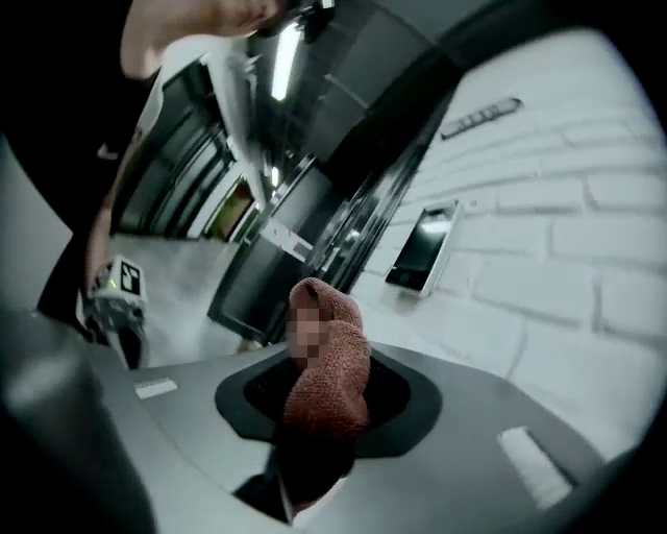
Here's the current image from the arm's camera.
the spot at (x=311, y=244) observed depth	2.134 m
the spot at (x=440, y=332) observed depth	0.150 m
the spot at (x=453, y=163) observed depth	0.266 m
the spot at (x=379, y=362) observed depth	0.075 m
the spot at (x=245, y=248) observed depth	1.814 m
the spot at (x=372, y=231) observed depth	0.367 m
